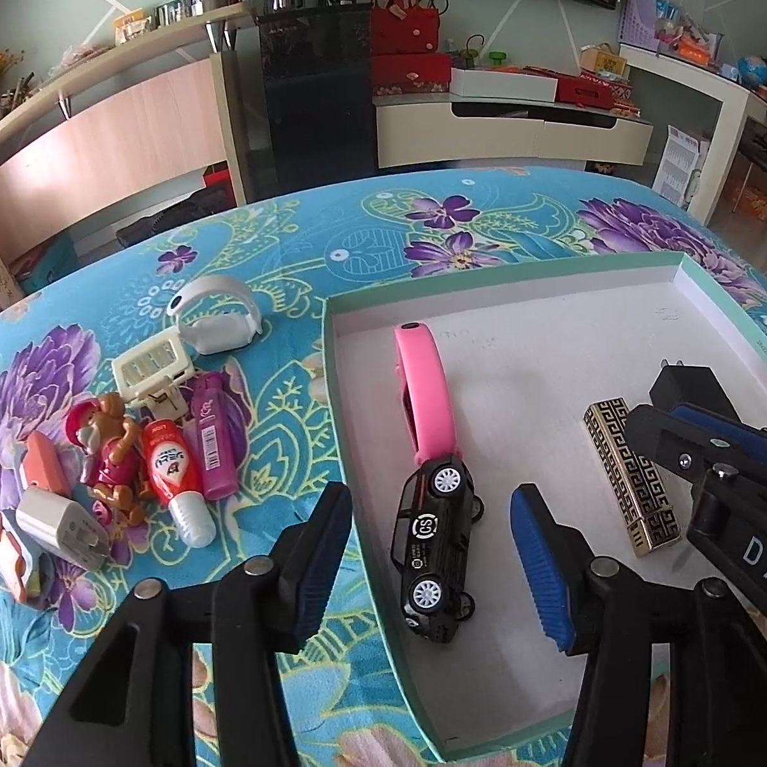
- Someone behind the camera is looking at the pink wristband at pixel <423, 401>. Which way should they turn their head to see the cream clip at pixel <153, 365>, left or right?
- Left.
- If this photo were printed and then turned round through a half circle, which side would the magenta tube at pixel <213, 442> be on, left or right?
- Right.
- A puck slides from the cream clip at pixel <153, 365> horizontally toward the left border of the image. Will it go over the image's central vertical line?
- No.
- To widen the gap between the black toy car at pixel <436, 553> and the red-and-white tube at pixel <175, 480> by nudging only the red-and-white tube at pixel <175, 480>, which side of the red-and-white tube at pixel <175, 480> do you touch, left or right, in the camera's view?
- Right.
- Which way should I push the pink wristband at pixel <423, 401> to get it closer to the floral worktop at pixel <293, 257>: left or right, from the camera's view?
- Left.
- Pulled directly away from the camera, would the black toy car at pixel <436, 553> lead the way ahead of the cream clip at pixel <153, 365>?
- No.
